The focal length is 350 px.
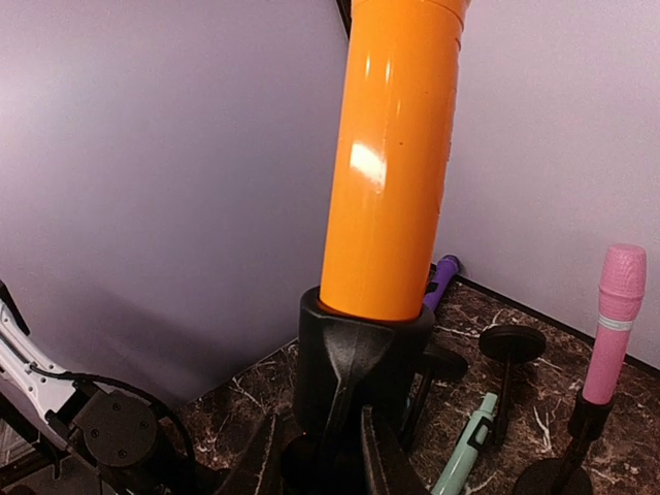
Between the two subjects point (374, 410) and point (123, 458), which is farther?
point (123, 458)

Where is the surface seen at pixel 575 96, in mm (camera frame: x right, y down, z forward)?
(352, -209, 368)

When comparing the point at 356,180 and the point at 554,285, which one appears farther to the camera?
the point at 554,285

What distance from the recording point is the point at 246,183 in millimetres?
646

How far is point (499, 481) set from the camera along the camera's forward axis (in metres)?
0.36

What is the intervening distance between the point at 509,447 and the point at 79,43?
899mm

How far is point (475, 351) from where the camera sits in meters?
0.57

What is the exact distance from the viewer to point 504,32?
40.7 cm

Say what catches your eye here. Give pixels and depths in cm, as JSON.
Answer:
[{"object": "clip", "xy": [361, 351], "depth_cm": 8.9}, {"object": "pink microphone", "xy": [616, 309], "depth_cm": 22.1}]

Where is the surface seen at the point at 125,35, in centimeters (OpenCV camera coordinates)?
(-32.2, -35.0, 44.9)

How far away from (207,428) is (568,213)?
28.83 inches

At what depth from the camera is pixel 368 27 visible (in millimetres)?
81

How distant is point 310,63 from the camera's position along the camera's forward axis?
63.8 cm

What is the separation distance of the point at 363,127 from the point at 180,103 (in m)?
0.56

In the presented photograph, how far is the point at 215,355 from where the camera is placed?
0.71 meters

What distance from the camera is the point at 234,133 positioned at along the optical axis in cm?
60.6

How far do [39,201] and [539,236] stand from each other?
0.85 m
